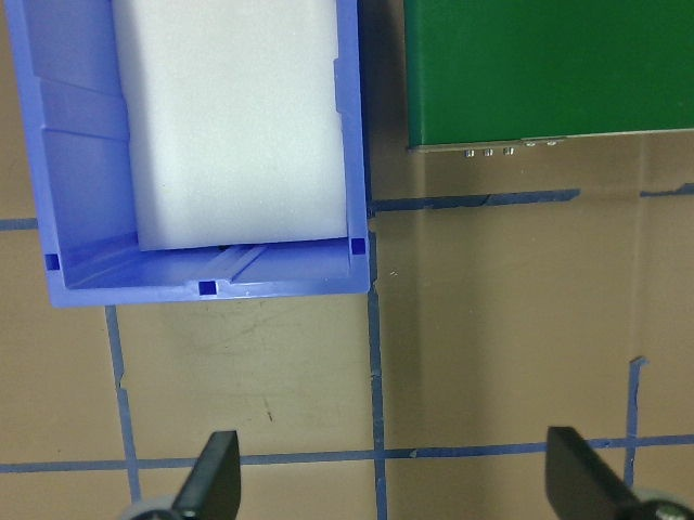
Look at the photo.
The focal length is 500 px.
Relative to the camera, is the bin at (205,284) nearer than the white foam liner at (227,120)?
Answer: yes
What is the depth value of the spot at pixel (84,117) (cm)? Tell me briefly.
Answer: The depth is 34.3 cm.
Could you estimate how far the spot at pixel (570,275) is from the camera (cm)? Tell me briefly.
Answer: Somewhere near 45.0 cm.
Determine the distance from the spot at pixel (393,103) to the bin at (205,284). Measure in cm. Tell me briefly.
Answer: About 22.4 cm, straight-line.
How far away from the viewer does the spot at pixel (171,352) sit (cm)? Tell me briefly.
Answer: About 47.2 cm.
Depth estimate for the spot at pixel (451,16), please. Measure in cm. Tell me briefly.
Answer: Around 34.7 cm.
For this image, determine the depth of the spot at pixel (393,103). Measure in cm. Tell me briefly.
Answer: 42.6 cm from the camera.
